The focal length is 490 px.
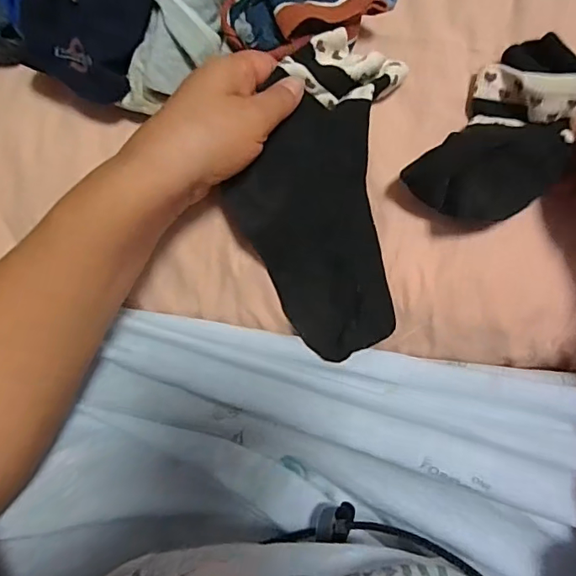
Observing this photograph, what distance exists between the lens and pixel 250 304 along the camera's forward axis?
37.1 cm

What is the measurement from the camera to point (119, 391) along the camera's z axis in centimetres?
37.6

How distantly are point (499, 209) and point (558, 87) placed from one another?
0.086 m

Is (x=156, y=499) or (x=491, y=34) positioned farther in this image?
(x=156, y=499)

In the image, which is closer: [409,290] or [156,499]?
[409,290]

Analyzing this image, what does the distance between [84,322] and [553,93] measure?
0.308 m

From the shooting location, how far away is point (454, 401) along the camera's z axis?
0.344m

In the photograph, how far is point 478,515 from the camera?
0.369 metres

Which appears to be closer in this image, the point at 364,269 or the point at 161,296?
the point at 364,269

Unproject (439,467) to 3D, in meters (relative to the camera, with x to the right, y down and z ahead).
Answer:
(0.105, 0.122, 0.340)

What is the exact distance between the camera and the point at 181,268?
1.197 ft

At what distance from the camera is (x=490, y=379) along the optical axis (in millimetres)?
341

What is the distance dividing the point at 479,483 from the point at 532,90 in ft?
0.866

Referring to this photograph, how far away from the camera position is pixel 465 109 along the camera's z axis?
0.328 meters

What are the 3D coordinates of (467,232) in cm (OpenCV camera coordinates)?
(12.6, -3.9, 32.5)

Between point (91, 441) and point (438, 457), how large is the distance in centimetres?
23.6

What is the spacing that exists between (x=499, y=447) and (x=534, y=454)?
0.024 metres

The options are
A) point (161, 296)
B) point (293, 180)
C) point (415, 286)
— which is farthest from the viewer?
point (161, 296)

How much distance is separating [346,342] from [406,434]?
78mm

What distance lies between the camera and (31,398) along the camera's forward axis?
11.48 inches

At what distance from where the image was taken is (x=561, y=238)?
334 millimetres

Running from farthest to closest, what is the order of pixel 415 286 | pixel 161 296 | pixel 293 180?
1. pixel 161 296
2. pixel 415 286
3. pixel 293 180

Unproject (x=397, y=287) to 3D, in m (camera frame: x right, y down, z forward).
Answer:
(0.078, -0.001, 0.341)
